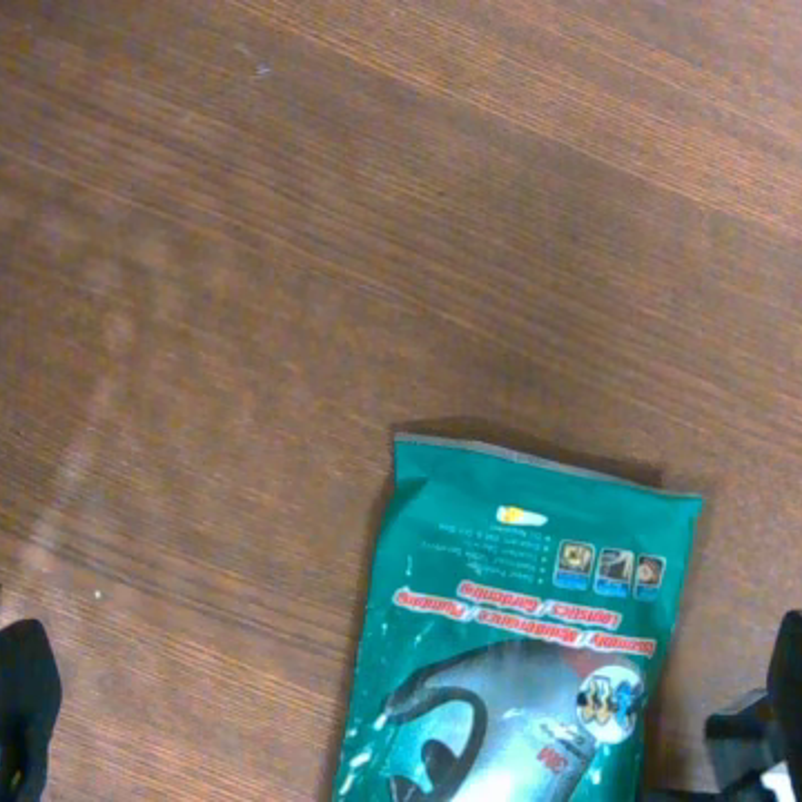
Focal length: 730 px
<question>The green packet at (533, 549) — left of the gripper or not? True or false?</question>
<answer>false</answer>
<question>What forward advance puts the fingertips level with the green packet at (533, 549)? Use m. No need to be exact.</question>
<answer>0.18 metres</answer>
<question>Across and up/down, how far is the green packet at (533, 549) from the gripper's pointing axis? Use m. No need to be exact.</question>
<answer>right 0.05 metres / down 0.12 metres</answer>
